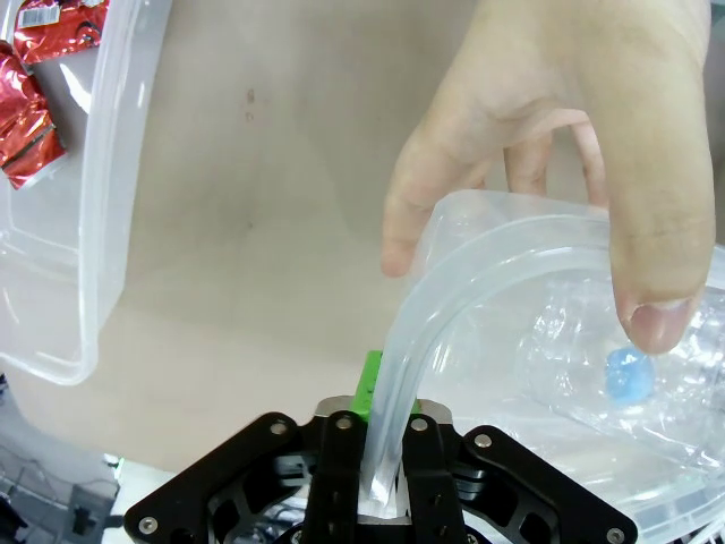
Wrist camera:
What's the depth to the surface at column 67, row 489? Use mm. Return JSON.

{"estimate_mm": 1808}

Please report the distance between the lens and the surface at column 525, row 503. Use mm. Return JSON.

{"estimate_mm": 89}

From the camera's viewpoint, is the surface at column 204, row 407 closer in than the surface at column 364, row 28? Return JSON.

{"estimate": false}

